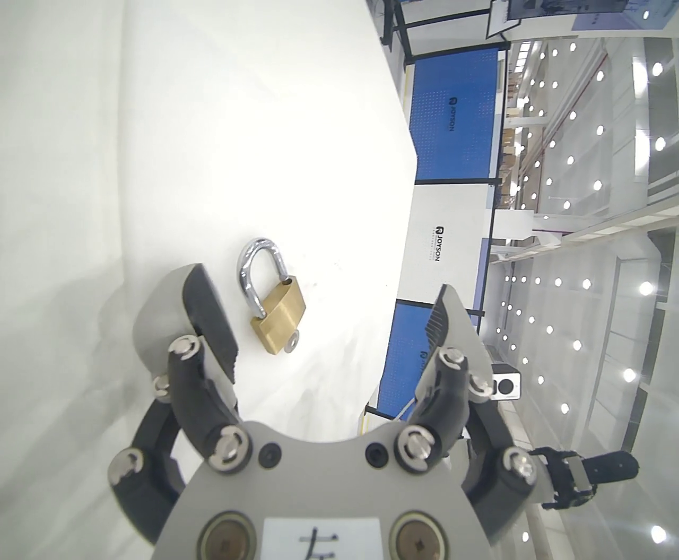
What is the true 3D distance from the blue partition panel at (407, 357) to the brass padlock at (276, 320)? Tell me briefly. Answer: Approximately 2969 millimetres.
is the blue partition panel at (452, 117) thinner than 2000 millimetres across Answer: Yes.
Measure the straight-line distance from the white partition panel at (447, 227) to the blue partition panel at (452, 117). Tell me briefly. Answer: 1108 millimetres
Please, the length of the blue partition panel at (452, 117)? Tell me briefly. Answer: Best guess, 1305 millimetres.
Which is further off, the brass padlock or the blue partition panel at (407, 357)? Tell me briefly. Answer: I think the blue partition panel.
